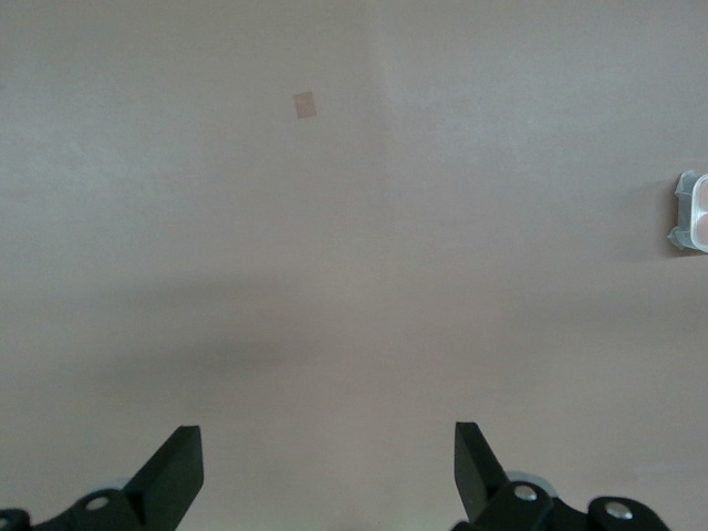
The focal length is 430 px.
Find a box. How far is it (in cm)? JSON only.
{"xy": [682, 205], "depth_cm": 55.8}
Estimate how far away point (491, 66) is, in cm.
53.2
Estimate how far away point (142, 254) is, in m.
0.565
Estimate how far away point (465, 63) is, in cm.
53.1
